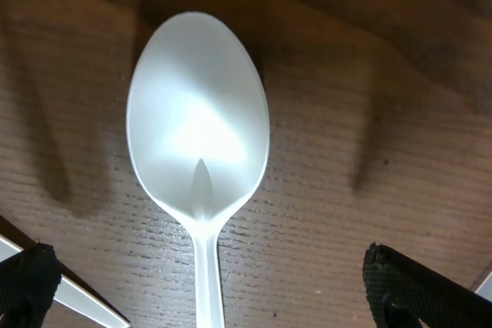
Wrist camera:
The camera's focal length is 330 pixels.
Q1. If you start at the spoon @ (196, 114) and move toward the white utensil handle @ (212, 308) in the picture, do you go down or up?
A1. down

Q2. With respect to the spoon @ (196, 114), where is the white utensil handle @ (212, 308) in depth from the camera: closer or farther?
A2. farther

